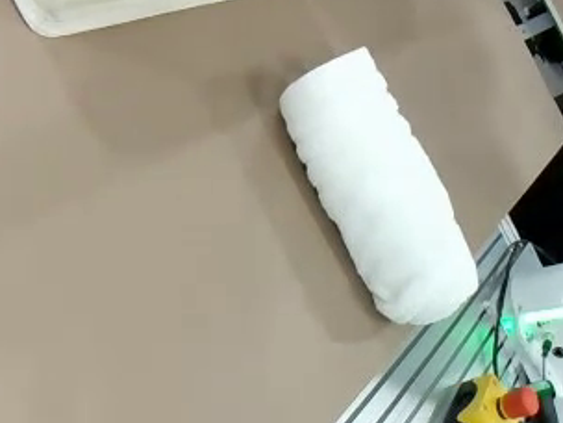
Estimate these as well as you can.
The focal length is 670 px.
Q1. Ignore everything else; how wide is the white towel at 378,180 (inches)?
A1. 3 in

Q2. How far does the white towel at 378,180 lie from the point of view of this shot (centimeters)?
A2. 48 cm

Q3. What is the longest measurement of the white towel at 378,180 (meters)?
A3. 0.21 m

